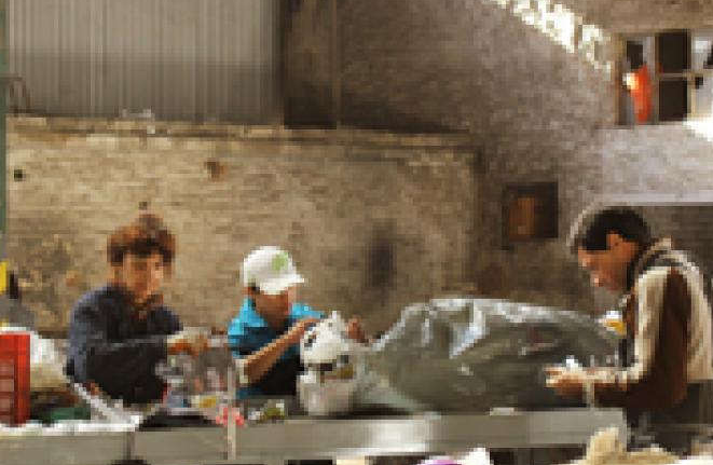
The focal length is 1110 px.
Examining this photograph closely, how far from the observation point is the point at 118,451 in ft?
10.6

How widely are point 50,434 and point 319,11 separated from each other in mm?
12784

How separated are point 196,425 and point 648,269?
1.44 meters

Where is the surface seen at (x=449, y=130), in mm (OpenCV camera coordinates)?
(1254, -1383, 15002)

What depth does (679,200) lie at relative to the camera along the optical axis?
1272cm

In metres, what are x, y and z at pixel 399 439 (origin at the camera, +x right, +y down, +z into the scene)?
(0.14, 0.67, 3.57)

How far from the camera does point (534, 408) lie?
12.9ft

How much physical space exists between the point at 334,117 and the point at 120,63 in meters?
2.93

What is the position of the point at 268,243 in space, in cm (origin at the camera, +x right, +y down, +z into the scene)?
(-105, 13, 1322)

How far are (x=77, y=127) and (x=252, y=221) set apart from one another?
2.29 meters

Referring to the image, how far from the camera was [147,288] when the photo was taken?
14.7 feet

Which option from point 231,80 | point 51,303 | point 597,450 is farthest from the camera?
point 231,80

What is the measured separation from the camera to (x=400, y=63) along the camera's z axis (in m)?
15.3

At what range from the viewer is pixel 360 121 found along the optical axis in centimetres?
1571

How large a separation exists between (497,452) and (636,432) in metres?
1.11

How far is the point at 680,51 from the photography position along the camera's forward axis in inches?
505

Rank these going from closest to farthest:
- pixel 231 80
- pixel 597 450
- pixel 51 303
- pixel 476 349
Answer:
1. pixel 597 450
2. pixel 476 349
3. pixel 51 303
4. pixel 231 80

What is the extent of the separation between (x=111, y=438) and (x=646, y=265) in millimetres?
1677

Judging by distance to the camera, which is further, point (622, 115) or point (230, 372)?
point (622, 115)

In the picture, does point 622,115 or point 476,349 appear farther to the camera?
point 622,115

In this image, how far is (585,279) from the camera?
13.7 meters

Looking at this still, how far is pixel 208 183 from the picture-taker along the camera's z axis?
13137mm

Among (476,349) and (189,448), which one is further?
(476,349)
